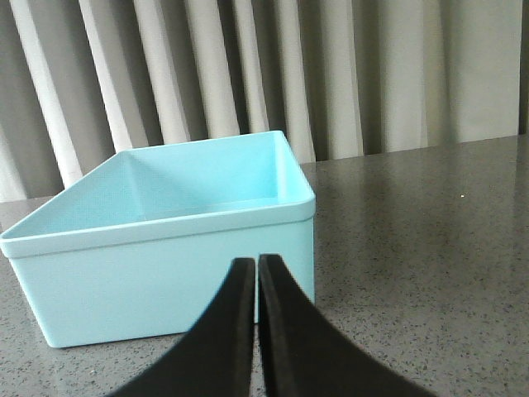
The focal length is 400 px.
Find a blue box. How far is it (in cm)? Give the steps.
Location: (165, 239)
Edges: (9, 260), (313, 220)
Size in the image = sqrt((313 - 9)**2 + (260 - 220)**2) = 307 px
Real size ~ 22.2 cm
Distance from the camera = focal length * real size / size in the image = 400 * 22.2 / 307 = 28.9 cm
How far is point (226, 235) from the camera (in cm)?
29.5
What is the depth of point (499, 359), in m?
0.26
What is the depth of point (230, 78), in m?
0.74
